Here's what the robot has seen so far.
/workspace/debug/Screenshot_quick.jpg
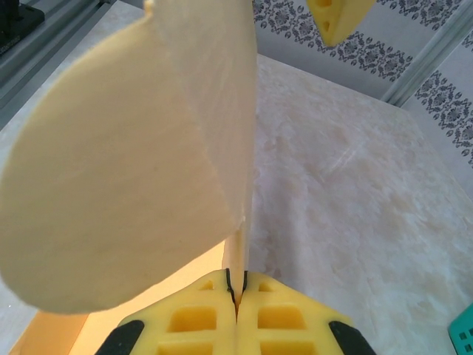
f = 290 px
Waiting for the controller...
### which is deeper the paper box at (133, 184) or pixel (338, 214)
Pixel (338, 214).

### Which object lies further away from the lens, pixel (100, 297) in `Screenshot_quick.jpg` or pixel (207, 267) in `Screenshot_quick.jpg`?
Pixel (207, 267) in `Screenshot_quick.jpg`.

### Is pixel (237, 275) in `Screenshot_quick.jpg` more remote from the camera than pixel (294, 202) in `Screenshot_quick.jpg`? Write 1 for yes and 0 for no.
0

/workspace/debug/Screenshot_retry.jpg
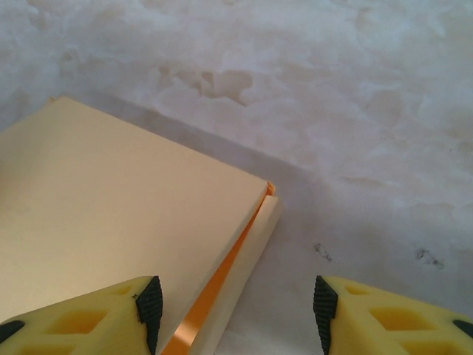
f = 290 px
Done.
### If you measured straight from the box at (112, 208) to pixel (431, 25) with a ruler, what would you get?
22.5 centimeters.

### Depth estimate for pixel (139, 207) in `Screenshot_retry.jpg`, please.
12.2 centimeters.

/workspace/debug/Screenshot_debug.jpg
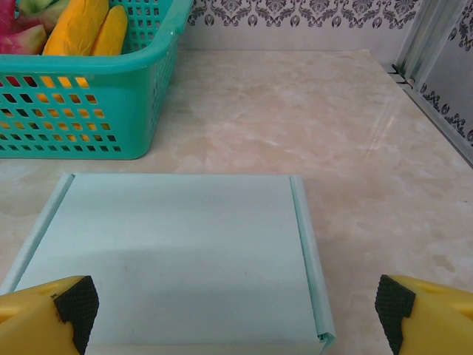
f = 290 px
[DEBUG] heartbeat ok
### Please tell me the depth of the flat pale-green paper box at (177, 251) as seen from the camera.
14.9 centimeters.

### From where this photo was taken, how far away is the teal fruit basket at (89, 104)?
19.5 centimeters.

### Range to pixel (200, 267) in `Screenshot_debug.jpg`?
14.3 centimeters.

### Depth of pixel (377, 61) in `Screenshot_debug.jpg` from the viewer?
41.7 centimeters.

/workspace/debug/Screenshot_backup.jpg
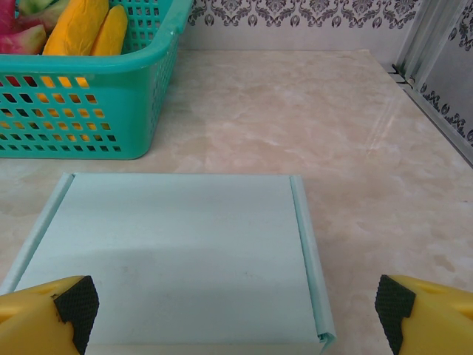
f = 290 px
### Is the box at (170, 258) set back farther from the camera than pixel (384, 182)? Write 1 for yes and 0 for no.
0

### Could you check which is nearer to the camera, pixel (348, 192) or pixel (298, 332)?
Pixel (298, 332).

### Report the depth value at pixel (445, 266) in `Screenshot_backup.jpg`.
19.4 centimeters.

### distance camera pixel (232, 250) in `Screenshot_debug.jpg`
15.0 centimeters.

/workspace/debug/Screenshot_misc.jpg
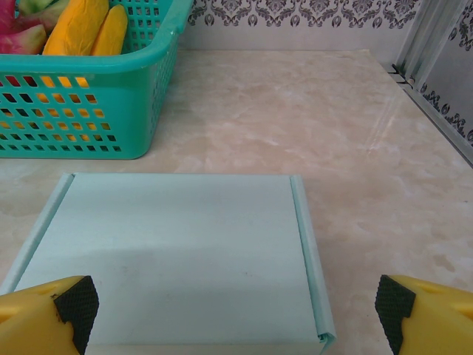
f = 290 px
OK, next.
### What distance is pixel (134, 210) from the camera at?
16.7 centimeters.

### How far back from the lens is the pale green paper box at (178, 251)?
14.9 centimeters.

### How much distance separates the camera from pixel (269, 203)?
17.2 centimeters.

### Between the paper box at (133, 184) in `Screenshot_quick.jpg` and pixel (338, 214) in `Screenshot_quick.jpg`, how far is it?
34.9 centimeters.

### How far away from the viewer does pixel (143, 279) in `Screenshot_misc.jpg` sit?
13.9 centimeters.

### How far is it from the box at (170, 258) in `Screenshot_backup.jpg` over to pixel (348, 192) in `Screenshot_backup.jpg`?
15.9 centimeters.

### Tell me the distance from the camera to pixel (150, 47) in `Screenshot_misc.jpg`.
17.5 centimeters.

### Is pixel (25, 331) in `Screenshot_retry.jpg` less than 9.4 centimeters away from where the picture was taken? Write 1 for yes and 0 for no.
1

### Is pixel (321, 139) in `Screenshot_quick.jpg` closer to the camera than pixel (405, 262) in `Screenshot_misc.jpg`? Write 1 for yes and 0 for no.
0

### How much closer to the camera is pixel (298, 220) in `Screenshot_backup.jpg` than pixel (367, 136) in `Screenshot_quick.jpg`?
38.0 centimeters.

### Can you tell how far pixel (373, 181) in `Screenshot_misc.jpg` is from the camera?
24.9 centimeters.

